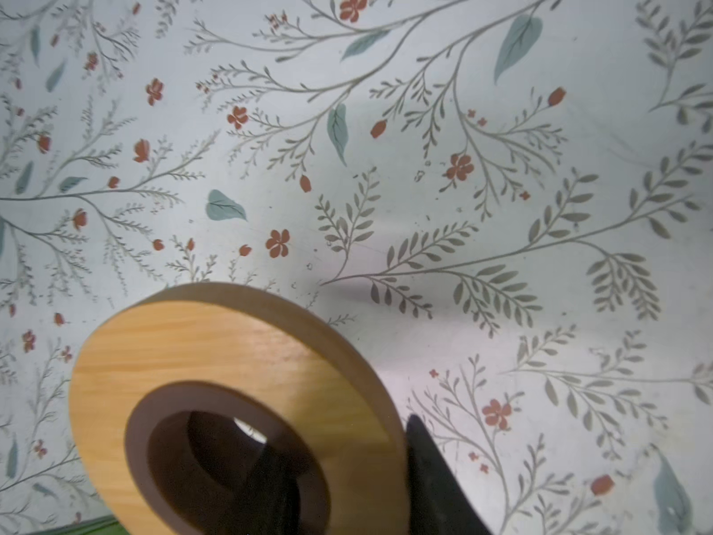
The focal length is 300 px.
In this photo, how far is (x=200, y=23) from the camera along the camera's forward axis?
196 mm

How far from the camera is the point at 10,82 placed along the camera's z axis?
0.25 meters

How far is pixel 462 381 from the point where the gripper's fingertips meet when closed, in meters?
0.08

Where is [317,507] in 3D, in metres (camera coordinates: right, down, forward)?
(-0.010, 0.057, 0.077)

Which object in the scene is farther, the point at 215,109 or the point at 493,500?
the point at 215,109

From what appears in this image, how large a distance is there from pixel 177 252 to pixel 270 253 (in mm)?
71

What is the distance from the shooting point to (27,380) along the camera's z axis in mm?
240

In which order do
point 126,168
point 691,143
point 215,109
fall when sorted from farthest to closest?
point 126,168, point 215,109, point 691,143

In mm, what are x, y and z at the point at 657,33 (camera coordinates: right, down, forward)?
(130, -95, 129)

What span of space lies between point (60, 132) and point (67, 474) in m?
0.25

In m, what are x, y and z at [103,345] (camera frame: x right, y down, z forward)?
(-0.065, 0.019, 0.076)

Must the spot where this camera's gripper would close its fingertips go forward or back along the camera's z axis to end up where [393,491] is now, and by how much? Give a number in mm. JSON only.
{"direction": "back", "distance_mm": 24}

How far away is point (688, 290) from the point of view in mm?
127

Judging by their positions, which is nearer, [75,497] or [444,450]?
[444,450]

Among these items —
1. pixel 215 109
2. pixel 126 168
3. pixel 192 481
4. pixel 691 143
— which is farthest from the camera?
pixel 126 168

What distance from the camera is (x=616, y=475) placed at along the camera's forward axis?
0.437 ft

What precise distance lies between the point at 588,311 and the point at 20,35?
0.46 m

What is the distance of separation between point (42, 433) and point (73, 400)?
0.783 feet

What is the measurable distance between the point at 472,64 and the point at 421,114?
3.2cm

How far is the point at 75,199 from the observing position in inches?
8.93

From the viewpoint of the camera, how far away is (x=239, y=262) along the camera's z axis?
0.611 ft

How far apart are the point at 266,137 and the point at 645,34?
0.19 m

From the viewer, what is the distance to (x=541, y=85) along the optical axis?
14.1cm

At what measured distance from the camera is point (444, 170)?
0.502 feet

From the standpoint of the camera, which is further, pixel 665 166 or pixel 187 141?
pixel 187 141

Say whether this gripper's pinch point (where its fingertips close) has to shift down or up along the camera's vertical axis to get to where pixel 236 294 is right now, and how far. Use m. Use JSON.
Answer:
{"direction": "up", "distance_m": 0.043}

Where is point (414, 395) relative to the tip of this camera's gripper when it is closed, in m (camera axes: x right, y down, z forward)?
(0.032, 0.013, 0.061)
